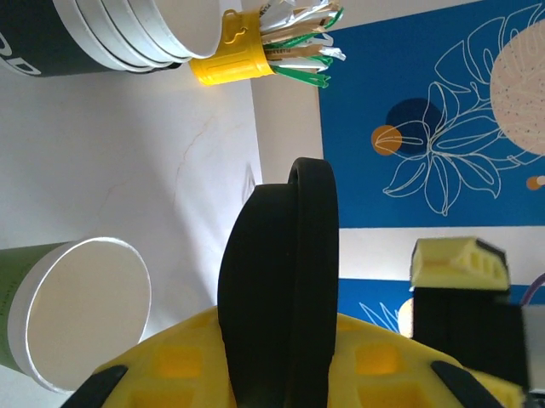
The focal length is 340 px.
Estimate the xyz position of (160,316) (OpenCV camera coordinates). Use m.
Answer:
(-0.138, 0.139, 0.408)

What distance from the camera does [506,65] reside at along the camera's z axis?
588 millimetres

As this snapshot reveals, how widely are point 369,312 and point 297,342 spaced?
77.0 cm

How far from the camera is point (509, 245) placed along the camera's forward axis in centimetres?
65.2

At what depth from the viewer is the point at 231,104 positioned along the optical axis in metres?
0.602

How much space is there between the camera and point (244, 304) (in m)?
0.085

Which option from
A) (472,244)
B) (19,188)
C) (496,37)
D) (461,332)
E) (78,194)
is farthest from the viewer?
(496,37)

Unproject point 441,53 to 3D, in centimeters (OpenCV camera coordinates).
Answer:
(31.3, -28.0, 61.7)

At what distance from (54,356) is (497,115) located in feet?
2.385

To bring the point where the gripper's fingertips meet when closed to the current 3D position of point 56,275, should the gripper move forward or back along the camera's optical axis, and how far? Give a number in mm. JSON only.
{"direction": "forward", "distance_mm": 89}

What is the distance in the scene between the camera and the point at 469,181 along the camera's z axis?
65.0 cm

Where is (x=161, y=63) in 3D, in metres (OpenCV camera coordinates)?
(-0.076, -0.096, 0.228)

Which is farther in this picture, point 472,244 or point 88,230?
point 88,230

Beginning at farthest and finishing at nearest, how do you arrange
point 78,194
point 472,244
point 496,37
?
point 496,37, point 78,194, point 472,244

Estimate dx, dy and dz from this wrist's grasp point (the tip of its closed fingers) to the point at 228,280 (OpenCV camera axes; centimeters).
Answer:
(-1.3, -1.5, -0.6)

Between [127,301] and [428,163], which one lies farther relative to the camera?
[428,163]

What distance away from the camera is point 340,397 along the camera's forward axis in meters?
0.062

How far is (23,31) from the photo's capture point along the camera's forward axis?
0.706ft

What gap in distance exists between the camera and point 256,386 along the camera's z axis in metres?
0.081

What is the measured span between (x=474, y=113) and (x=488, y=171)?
0.113m

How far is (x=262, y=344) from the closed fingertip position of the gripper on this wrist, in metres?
0.012

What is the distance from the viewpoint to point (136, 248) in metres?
0.375

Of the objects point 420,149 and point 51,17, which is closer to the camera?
point 51,17

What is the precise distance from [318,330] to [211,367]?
2.4 cm

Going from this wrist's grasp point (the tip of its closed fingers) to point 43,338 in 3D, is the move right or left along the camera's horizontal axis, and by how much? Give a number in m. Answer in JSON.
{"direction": "left", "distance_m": 0.121}

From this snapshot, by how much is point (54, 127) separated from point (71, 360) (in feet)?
0.659

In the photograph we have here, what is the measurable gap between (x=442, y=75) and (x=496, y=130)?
0.143 metres
